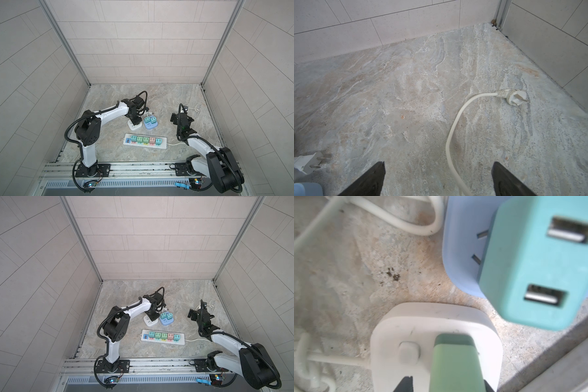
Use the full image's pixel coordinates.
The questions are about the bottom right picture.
The arm's lateral step to align the jaws with the white socket block at (398, 331) is 30 mm to the left.
The distance from the fingertips to the teal charger at (554, 256) is 85 mm.
From the fingertips, the distance to the blue socket block at (465, 220) comes to 90 mm.
Going by the hand-eye camera, the hand must shift toward the white socket block at (398, 331) up.
To be level with the white socket block at (398, 331), the gripper must still advance 23 mm.
